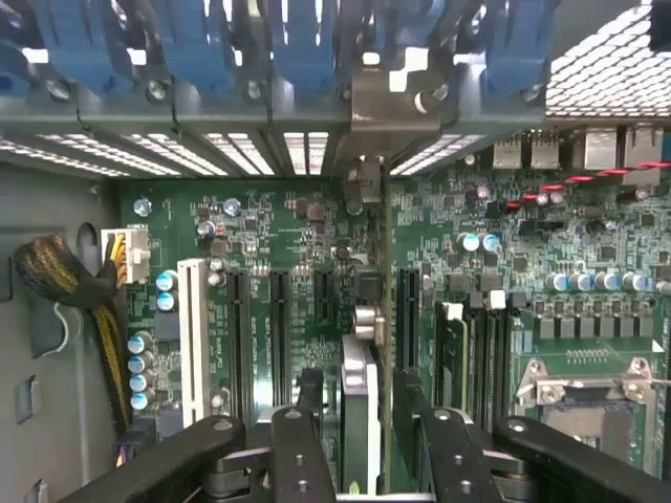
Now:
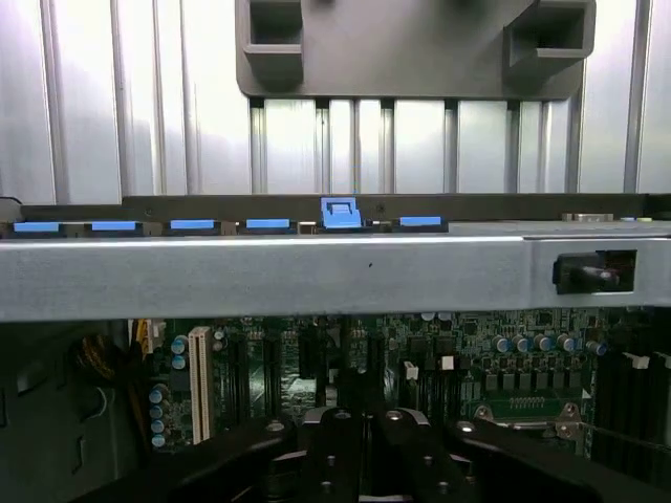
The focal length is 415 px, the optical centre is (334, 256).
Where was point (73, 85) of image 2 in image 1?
out of view
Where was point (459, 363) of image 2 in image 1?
[512, 299]
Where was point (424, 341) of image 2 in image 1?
[465, 278]
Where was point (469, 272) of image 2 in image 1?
moved
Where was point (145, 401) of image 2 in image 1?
[122, 348]
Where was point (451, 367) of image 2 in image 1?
[502, 305]
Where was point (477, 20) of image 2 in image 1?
out of view
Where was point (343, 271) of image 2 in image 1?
moved
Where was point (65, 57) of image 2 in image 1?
out of view
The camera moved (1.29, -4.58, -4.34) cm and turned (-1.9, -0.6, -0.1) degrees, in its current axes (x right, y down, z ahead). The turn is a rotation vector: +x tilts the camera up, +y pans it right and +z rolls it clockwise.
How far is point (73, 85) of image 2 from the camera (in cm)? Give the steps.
In image 1: out of view, so can't triangulate
Depth ≈ 24.0 cm
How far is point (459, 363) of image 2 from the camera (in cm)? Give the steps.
In image 1: (512, 299)
Lens distortion: small
With the camera's turn undone = (512, 299) rotated by (1.9, 0.6, 0.1) degrees = (517, 286)
Parallax in y = 286 - 363 = -77 px
Pixels from centre = 286 - 256 = 30 px
Depth = (focal length × move down - pixels from centre × move ahead) / parallax = (415 × (-4.58) - 30 × (-4.34)) / (-77) = (-1900.7 - (-130.2)) / (-77) = -1770.5 / (-77) = 23.0 cm
